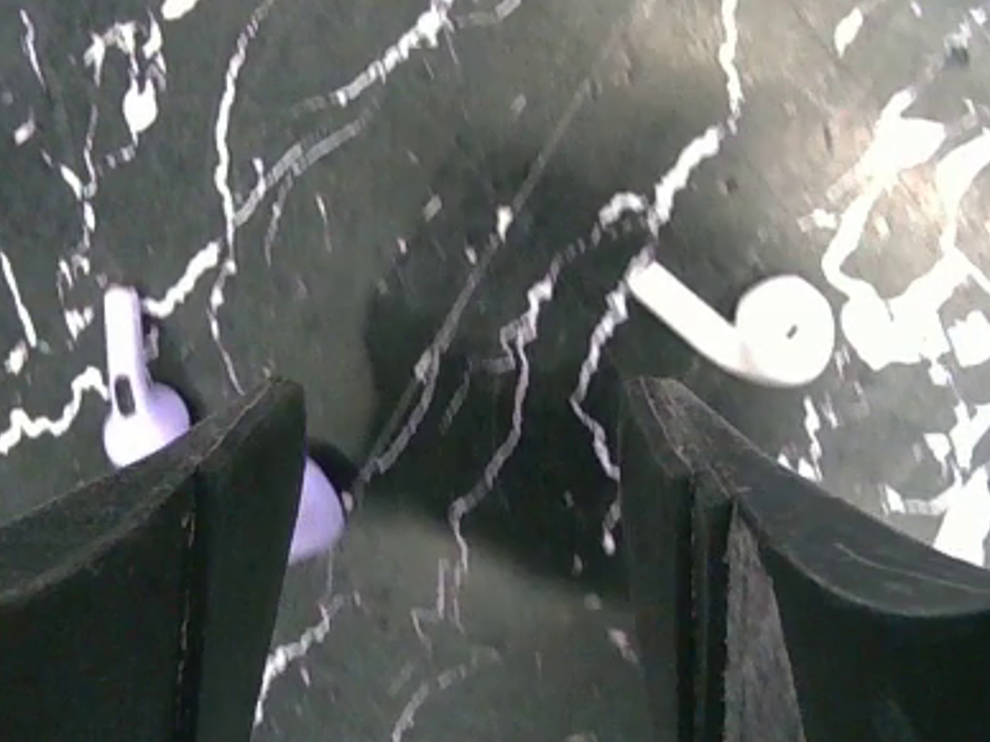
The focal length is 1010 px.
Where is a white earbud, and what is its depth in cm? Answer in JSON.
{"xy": [776, 342], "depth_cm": 16.4}
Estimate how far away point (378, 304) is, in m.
0.177
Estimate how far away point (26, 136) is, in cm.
18.4
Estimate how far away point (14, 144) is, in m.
0.185
